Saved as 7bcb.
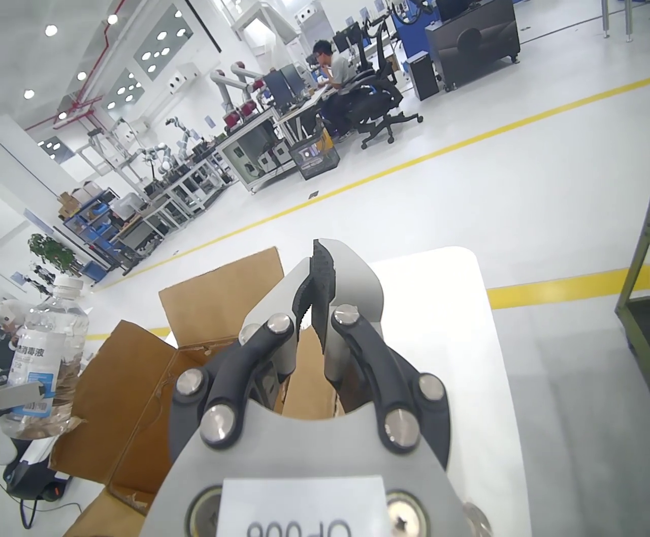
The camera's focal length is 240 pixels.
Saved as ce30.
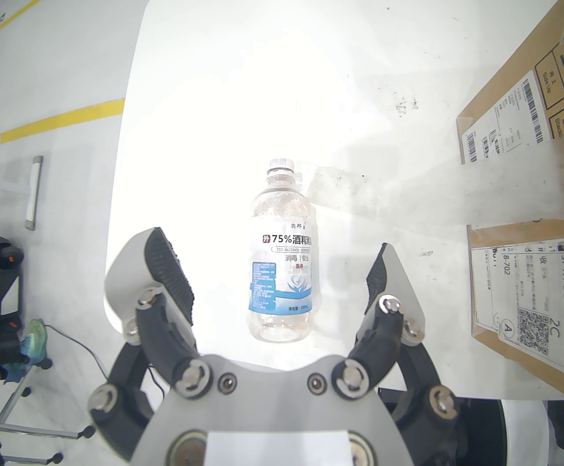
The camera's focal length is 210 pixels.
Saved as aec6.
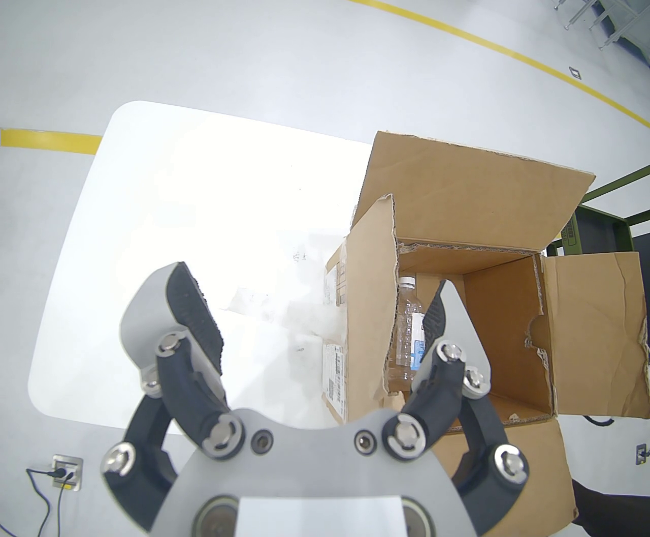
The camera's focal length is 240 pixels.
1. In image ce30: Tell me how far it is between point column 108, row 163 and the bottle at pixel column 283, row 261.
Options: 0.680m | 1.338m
1.338m
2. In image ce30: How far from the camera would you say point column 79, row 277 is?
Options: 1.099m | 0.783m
1.099m
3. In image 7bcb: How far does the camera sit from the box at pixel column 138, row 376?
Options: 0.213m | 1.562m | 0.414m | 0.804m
0.414m
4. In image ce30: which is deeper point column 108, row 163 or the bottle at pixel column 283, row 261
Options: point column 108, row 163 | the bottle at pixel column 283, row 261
point column 108, row 163
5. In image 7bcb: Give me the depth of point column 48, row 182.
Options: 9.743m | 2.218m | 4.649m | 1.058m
4.649m
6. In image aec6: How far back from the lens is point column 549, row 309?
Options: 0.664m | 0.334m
0.334m
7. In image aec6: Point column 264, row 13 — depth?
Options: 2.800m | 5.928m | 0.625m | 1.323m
1.323m
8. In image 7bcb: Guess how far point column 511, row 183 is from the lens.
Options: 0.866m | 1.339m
1.339m
